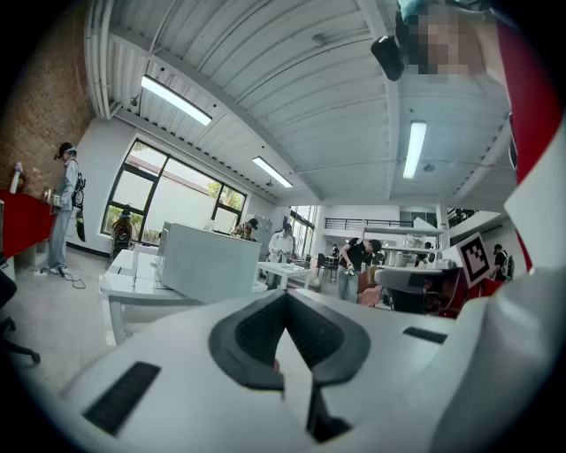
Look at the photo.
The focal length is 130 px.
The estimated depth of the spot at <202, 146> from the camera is 2.61 meters.
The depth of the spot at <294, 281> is 3.53 meters.
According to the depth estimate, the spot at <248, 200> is 4.37 meters from the camera.
